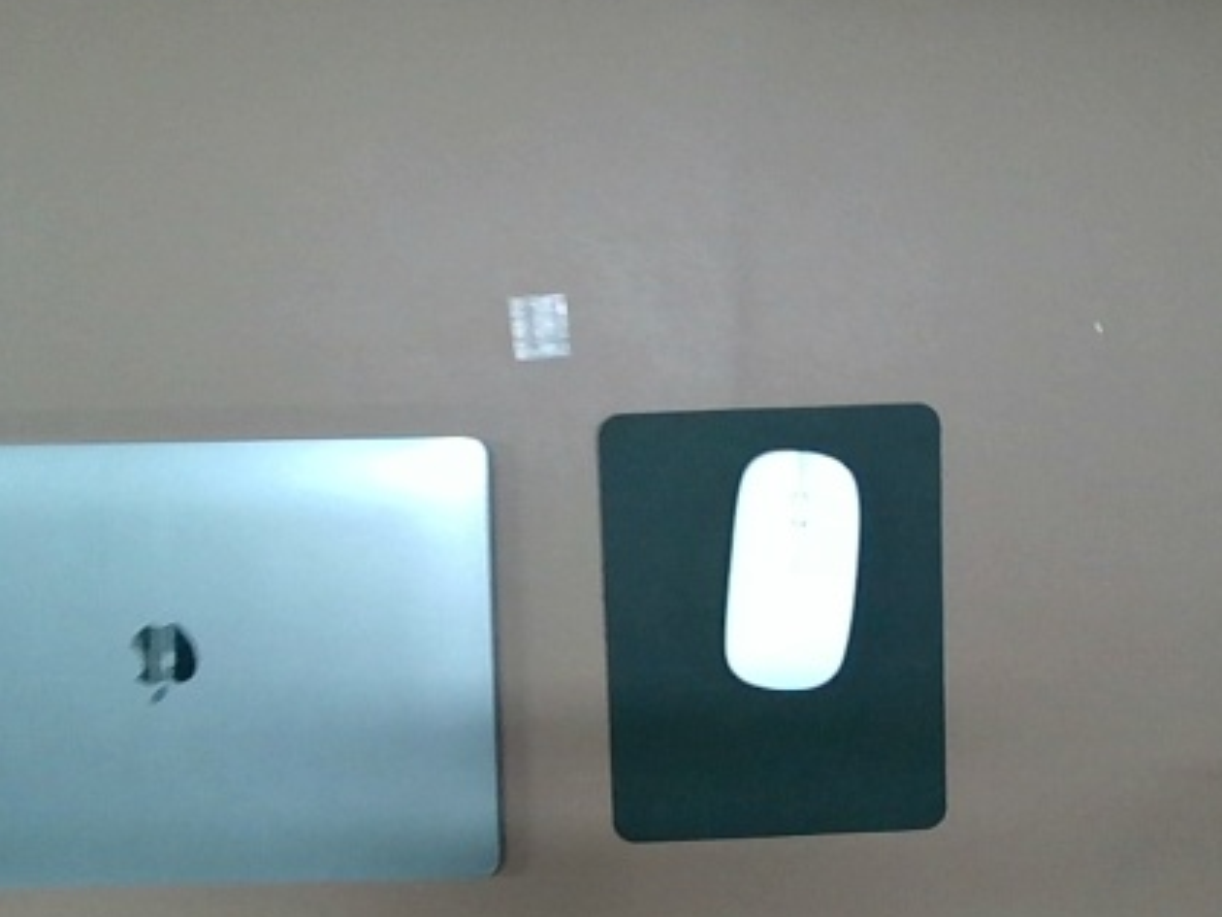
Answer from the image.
If I pad the canvas so the silver laptop ends up centred, which side needs the extra padding, right or left?
left
If I poke the silver laptop on its left side, will it slide toward the centre of the photo?
yes
If paint floods the photo upward from the bottom, does the white mouse stay clear of it longer than the silver laptop?
yes
If someone subtracted the length of the silver laptop from the length of the white mouse and got a positive number, did they make an error?
yes
